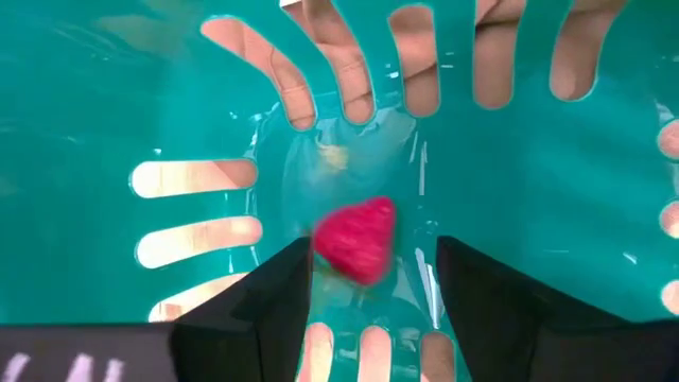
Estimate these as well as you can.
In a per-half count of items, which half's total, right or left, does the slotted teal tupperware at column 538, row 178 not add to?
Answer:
left
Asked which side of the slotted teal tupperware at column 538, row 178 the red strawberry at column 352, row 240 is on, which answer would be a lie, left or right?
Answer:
right
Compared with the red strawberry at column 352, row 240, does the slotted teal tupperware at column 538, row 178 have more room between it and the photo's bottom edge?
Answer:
yes
